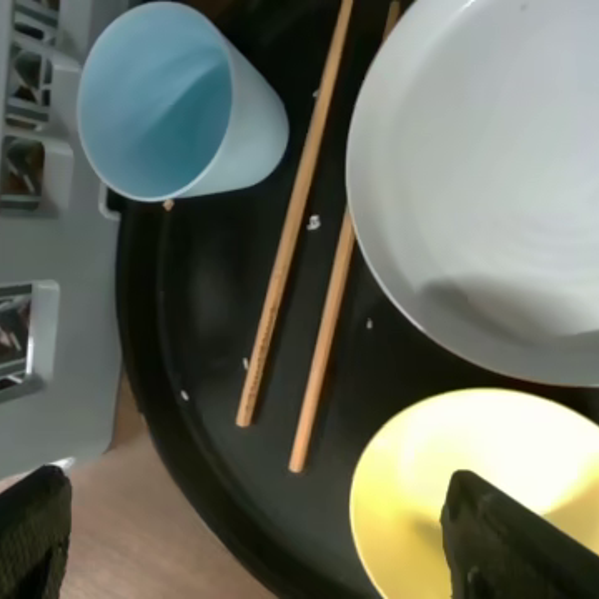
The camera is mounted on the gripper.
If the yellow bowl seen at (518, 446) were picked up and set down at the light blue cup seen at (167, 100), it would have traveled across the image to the left.
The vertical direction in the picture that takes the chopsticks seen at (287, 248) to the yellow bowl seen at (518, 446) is down.
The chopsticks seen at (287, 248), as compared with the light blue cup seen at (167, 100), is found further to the right in the image.
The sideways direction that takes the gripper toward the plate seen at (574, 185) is right.
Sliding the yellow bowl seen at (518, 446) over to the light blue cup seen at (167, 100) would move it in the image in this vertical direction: up.
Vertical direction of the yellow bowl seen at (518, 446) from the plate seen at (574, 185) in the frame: down
